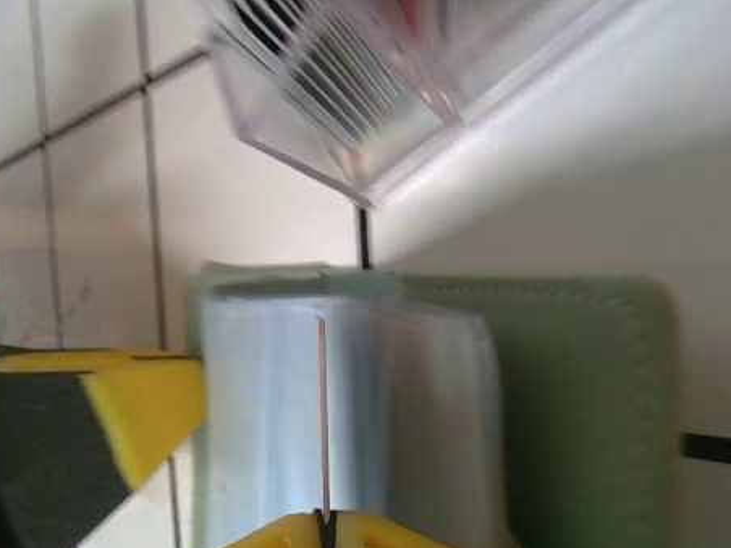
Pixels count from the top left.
In the depth comparison of the surface at (676, 25) and the surface at (138, 59), the closer one is the surface at (676, 25).
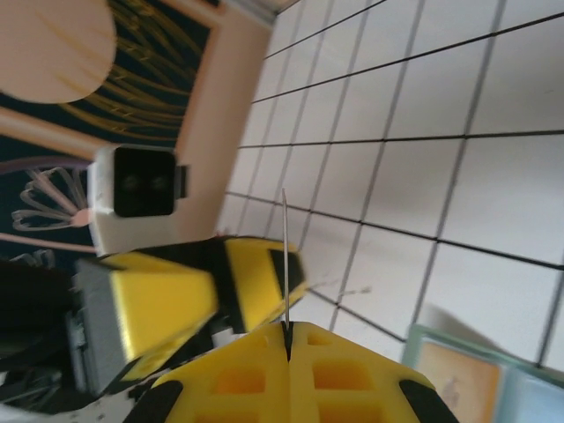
In the depth comparison of the surface at (45, 108) and the surface at (124, 278), the closer one is the surface at (124, 278).
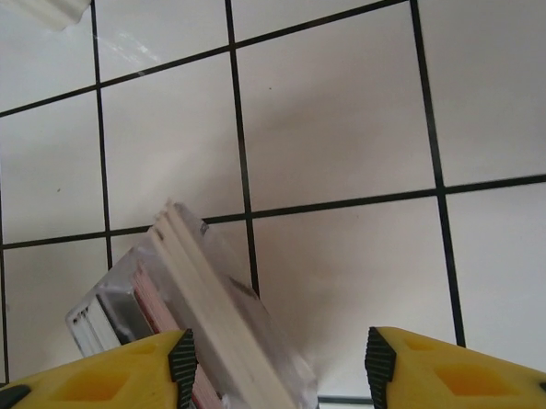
In the depth comparison of the surface at (328, 64) and the surface at (120, 133), the closer one is the surface at (328, 64).
